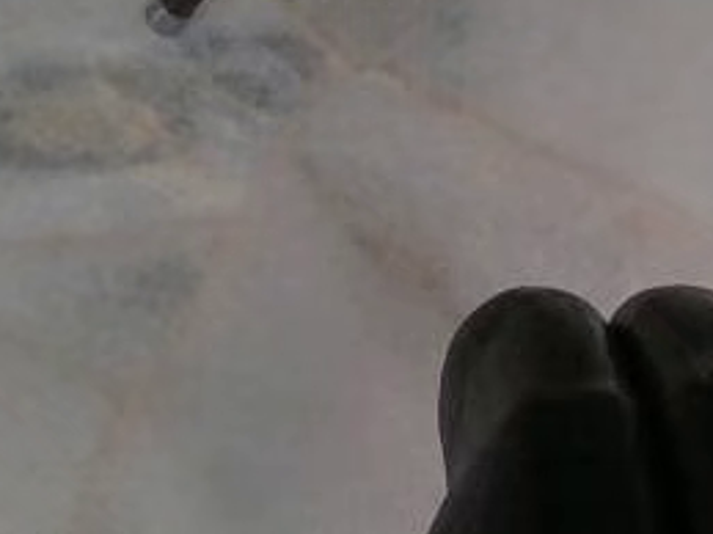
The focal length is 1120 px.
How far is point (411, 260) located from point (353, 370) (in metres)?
0.074

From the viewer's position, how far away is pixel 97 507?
683 mm

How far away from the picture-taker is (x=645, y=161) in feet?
2.123

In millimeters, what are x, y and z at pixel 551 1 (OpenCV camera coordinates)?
(121, -162, 673)

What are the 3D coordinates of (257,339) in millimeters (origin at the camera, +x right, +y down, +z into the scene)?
(-58, 45, 679)

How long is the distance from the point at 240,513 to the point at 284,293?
133 millimetres

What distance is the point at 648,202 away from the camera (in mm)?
644

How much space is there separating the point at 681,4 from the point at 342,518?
14.48 inches

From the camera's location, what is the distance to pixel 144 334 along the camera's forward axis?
2.281 ft

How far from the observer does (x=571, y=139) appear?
0.659 meters

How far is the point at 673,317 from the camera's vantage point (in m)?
0.084

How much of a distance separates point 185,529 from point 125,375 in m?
0.101

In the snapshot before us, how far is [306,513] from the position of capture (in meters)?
0.654

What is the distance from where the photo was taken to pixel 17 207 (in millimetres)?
729

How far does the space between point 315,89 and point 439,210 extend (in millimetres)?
110

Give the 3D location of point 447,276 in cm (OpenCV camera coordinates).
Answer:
(5.6, 0.6, 66.1)

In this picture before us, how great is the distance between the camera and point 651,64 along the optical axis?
2.148ft

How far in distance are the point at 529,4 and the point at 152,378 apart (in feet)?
1.063
